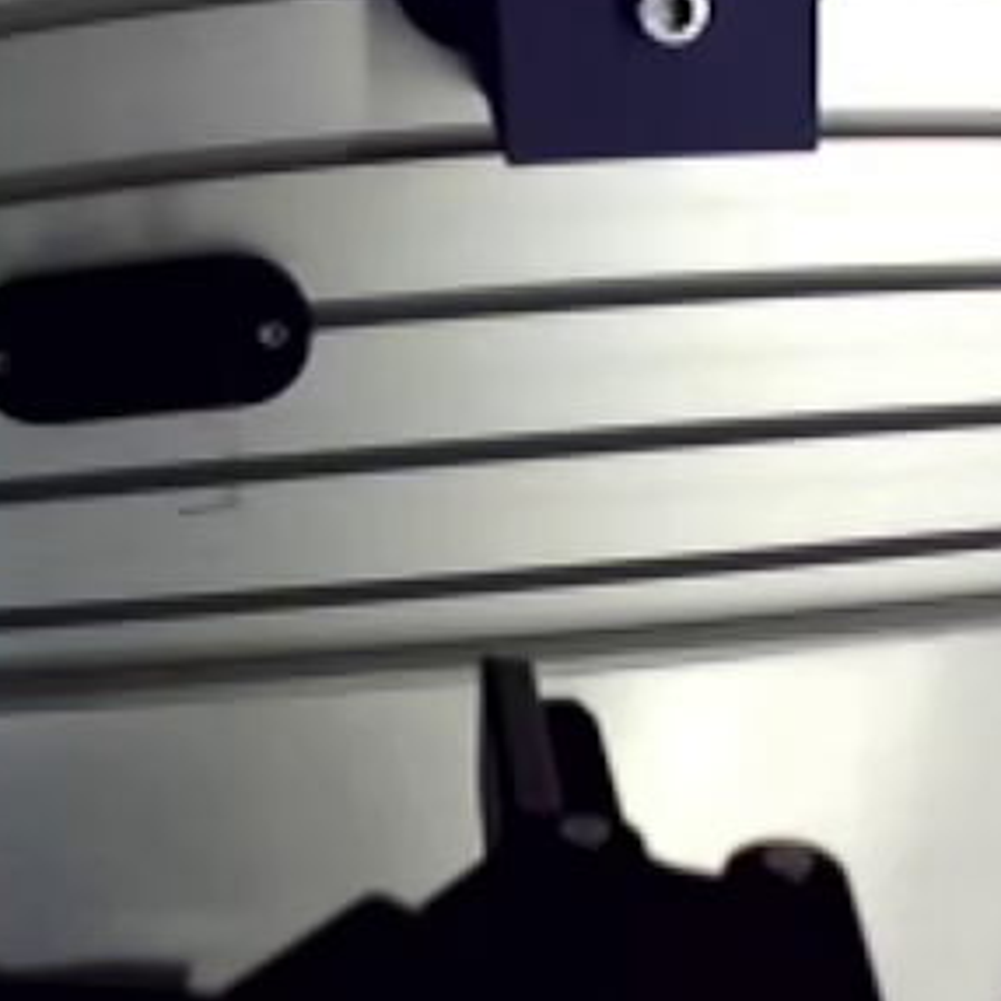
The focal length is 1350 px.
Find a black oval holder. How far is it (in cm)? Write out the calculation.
Pixel: (162, 334)
Edge pixels: (130, 262), (145, 415)
Size in the image = sqrt((145 - 130)^2 + (415 - 262)^2) = 154 px
Physical size ≈ 4.5 cm
Distance = focal length * physical size / size in the image = 1350 * 4.5 / 154 = 39.4 cm
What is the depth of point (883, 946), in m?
0.547
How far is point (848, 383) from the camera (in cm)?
40.8
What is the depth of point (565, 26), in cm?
28.1
